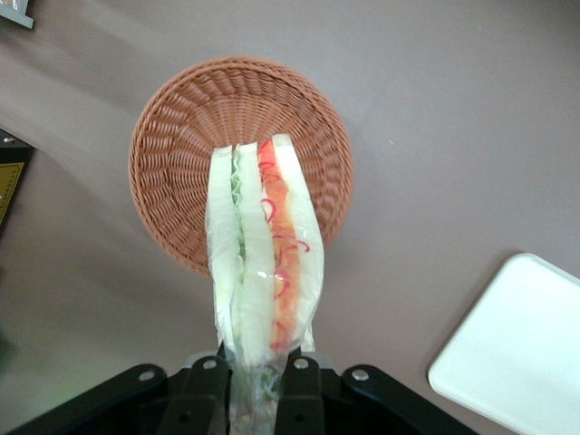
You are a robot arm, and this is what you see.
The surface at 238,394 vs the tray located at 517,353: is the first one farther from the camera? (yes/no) no
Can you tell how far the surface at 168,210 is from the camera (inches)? 19.7 inches
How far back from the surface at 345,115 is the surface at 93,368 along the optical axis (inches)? 3.9 inches
